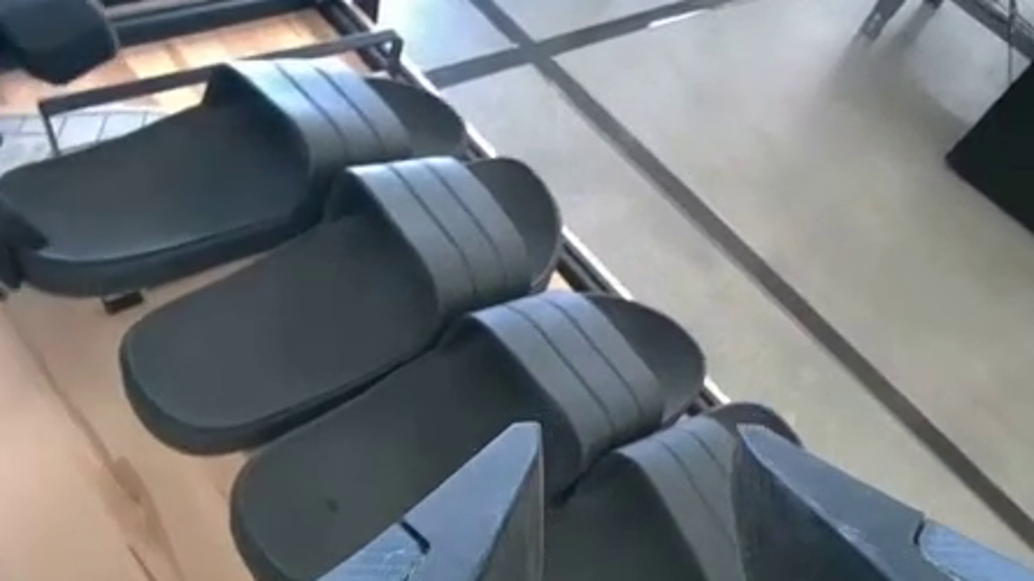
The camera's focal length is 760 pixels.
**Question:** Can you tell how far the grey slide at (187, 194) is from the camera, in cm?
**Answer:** 37.1

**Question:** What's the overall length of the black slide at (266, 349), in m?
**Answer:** 0.241

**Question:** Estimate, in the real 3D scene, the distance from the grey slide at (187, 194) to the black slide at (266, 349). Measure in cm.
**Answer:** 10.2

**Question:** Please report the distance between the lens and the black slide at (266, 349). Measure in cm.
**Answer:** 33.3

